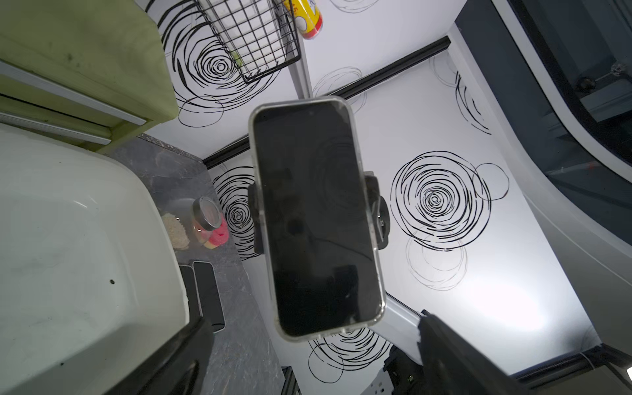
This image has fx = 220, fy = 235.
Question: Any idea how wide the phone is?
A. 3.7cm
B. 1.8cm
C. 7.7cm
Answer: C.

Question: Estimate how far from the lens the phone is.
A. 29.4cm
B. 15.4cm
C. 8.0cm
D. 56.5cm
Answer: B.

